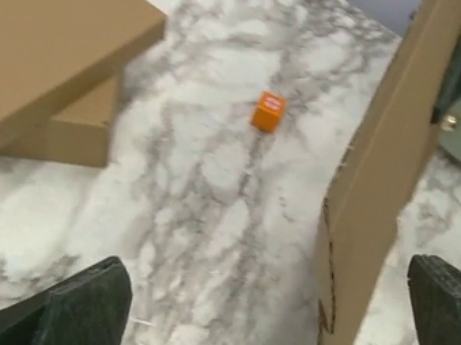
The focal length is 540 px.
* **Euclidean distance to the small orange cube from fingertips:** 44.0 centimeters.
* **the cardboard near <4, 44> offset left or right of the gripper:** Left 21.8 centimeters.
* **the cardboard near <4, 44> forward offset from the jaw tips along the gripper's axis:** 28.2 centimeters.
